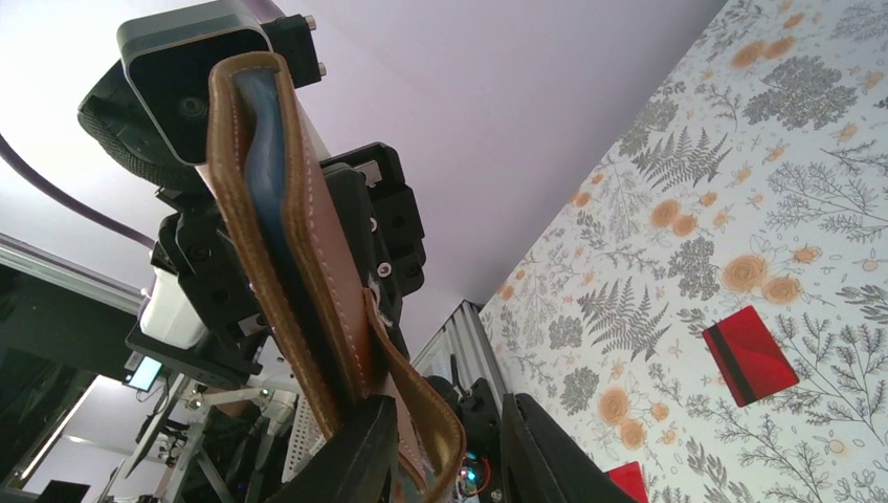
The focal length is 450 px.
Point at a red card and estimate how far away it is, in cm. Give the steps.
Pixel: (753, 366)
Edges: (730, 317), (769, 394)
Apparent size = sqrt((769 - 730)^2 + (394 - 317)^2) = 86 px
True size ≈ 7.9 cm
Depth = focal length * true size / apparent size = 450 * 7.9 / 86 = 41.3 cm
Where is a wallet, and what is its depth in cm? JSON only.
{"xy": [318, 301], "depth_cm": 8.0}
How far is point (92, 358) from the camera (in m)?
0.859
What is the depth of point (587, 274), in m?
0.643
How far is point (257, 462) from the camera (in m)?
3.069
